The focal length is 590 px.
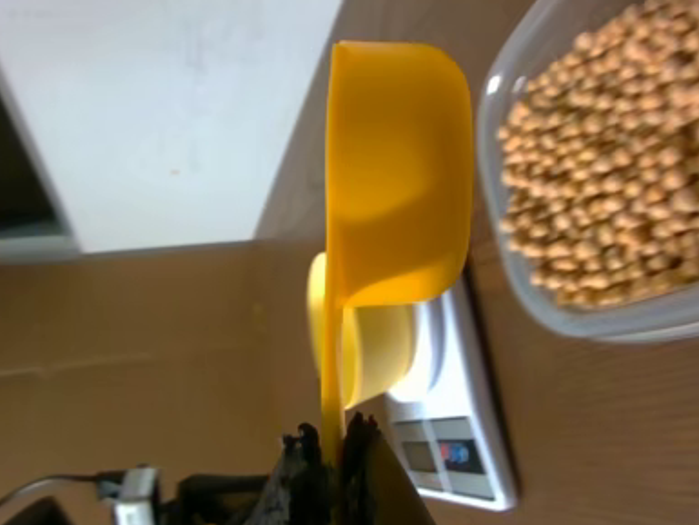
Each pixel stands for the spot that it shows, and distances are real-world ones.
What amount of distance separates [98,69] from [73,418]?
2.335 ft

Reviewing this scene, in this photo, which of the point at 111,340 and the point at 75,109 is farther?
the point at 111,340

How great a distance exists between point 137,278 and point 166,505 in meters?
0.775

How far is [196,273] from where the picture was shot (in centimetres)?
123.7

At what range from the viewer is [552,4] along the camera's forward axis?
206 millimetres

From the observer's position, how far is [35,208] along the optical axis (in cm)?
114.8

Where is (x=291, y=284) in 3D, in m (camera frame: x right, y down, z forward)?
(-0.094, 0.035, 0.946)

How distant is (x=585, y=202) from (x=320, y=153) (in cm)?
54.0

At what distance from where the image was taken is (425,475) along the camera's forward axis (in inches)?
18.70

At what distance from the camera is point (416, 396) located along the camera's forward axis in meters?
0.446

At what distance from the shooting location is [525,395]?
365 mm

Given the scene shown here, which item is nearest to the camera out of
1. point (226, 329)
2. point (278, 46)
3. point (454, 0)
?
point (454, 0)

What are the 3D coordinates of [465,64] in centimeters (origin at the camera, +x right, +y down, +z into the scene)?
(7.7, -13.2, 39.8)

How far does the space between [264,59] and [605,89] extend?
527mm

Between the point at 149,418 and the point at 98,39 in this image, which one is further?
the point at 149,418

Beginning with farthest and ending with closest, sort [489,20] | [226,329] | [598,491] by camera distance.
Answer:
[226,329]
[489,20]
[598,491]

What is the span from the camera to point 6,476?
101.8cm

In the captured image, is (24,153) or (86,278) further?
(86,278)

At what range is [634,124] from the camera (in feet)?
0.669

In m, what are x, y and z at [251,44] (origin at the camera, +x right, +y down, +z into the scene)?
(-0.108, -0.240, 0.646)

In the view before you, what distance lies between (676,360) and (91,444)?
1069mm

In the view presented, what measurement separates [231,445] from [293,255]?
0.465 meters

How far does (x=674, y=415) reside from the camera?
10.36 inches
